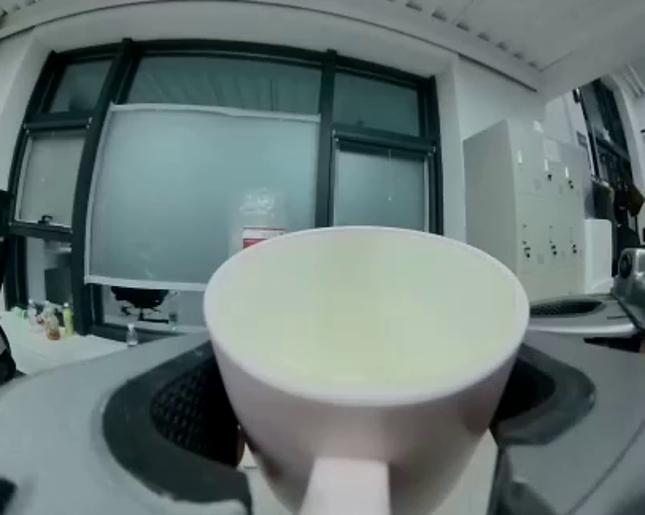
**How far into the scene is point (197,131), counting from the camera (metres)? A rough figure will do. Digits only.**
1.4

**Checking: how far is point (270,77) from my camera right now (metres)? A rough figure will do. Digits only.**
1.5

**Give me the range from the camera to point (315,85). Give it in metres. A rough figure will do. Digits only.**
1.5

**Tell me which of point (212,30) and point (490,92) sits nearer to the lens.**
point (212,30)

**So how far away from us is point (202,161) in this picture (metres)? A rough figure will do. Digits only.**
1.4

